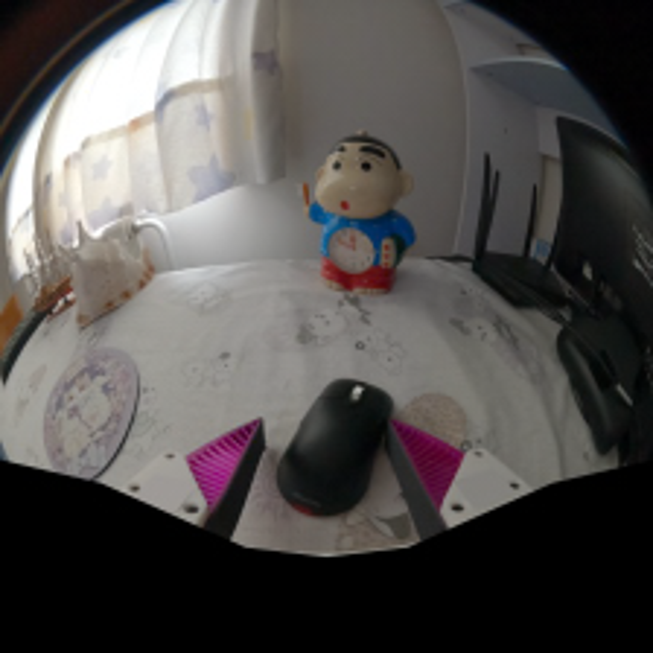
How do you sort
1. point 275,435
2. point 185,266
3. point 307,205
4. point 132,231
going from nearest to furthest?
point 275,435
point 307,205
point 132,231
point 185,266

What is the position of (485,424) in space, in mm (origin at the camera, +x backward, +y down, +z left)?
(-194, 94, -151)

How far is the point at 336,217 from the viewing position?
316 millimetres

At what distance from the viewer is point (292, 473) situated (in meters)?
0.156

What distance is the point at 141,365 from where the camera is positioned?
253 mm

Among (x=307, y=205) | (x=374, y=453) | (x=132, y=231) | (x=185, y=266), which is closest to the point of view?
(x=374, y=453)

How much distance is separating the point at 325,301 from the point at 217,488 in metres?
0.290

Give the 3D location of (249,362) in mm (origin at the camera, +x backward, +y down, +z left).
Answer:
(-265, 40, 84)

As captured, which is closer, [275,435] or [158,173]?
[275,435]

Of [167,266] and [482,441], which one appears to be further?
[167,266]

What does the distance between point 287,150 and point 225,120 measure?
0.185 m

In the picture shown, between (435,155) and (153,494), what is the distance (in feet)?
2.434

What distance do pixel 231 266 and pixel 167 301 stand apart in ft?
0.456

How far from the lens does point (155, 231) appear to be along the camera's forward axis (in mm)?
583

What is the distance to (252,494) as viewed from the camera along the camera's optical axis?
157 mm

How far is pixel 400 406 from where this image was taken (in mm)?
220

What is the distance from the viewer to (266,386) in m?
0.240

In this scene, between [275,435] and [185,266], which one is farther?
[185,266]

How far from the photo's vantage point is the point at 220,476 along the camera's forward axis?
0.282 feet

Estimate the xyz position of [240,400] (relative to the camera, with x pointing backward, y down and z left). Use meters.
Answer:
(-0.226, 0.072, 0.082)

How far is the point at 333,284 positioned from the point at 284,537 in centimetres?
32.4

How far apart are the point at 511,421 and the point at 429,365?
0.113m

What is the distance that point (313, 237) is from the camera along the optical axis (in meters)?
0.670
